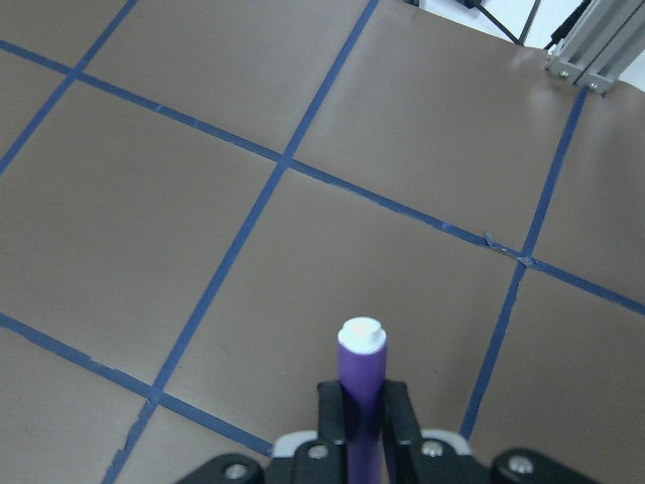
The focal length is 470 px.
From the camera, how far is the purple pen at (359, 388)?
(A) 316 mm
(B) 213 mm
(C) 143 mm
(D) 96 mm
C
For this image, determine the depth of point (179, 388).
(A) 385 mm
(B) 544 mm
A
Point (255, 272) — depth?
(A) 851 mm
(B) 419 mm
B
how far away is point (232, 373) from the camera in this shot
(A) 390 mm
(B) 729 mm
A
